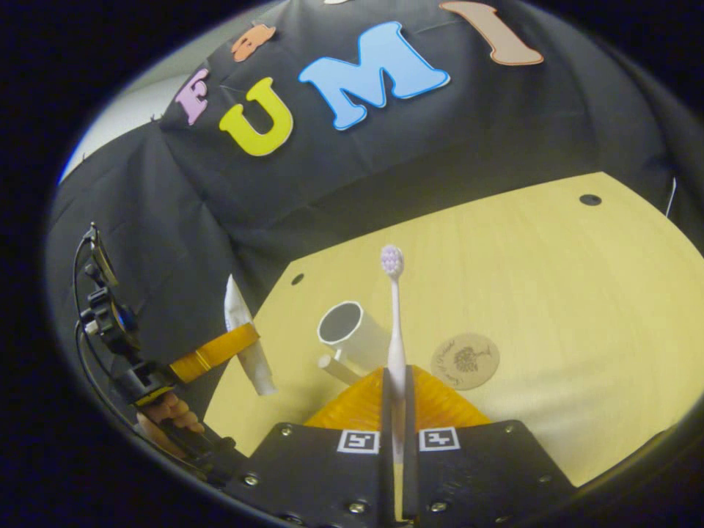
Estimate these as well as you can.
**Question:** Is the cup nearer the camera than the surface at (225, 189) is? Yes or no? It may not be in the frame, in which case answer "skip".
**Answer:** yes

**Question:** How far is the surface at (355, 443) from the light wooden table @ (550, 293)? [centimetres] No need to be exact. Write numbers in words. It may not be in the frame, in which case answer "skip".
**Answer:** thirty-four centimetres

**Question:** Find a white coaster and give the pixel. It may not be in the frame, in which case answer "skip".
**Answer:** skip

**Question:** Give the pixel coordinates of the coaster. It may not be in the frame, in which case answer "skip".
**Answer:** (464, 361)

